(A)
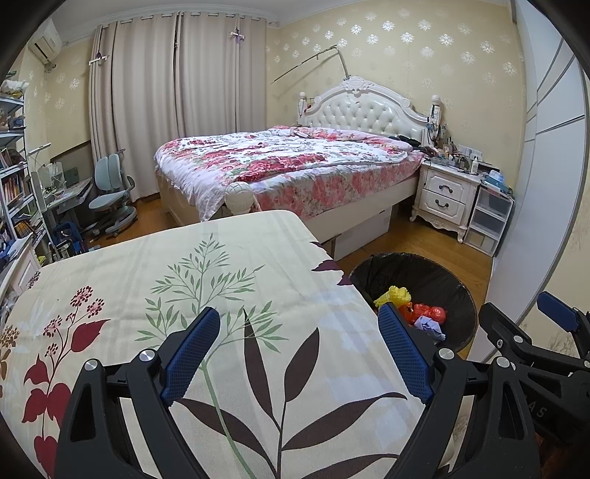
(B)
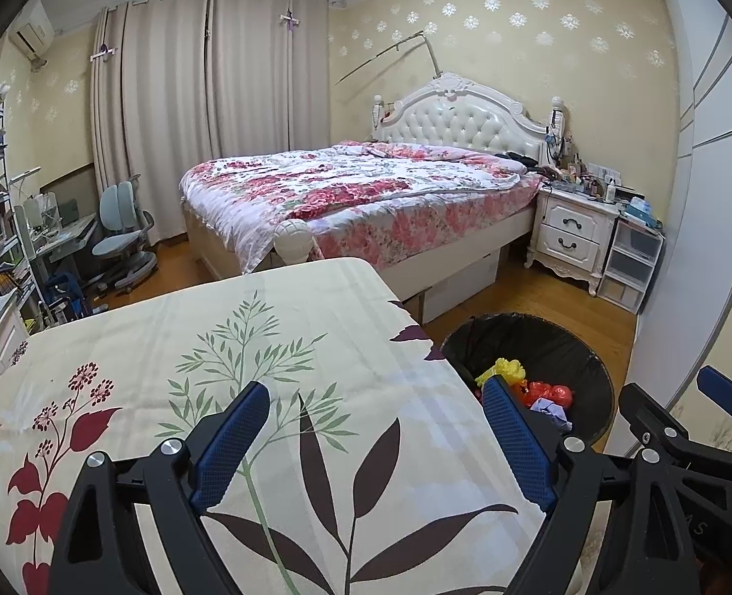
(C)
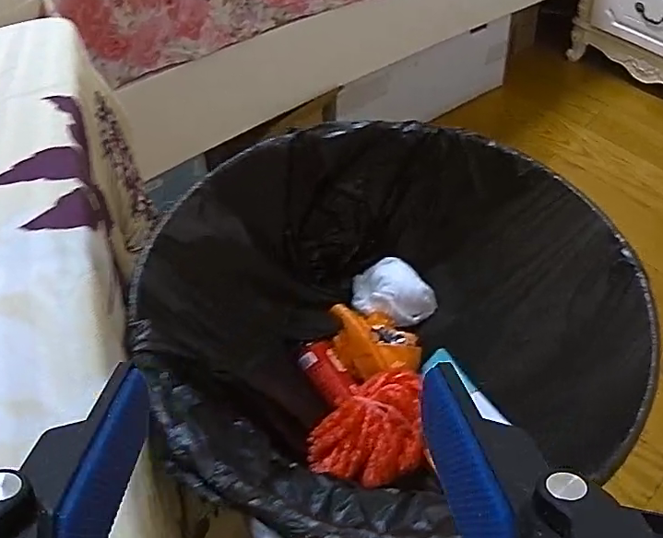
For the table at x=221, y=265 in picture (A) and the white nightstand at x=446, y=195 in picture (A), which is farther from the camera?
white nightstand
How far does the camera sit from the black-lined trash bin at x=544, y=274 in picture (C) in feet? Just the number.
1.1
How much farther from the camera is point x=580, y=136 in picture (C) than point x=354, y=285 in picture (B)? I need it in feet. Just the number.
3.1
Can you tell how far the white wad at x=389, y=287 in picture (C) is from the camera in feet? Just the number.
1.3
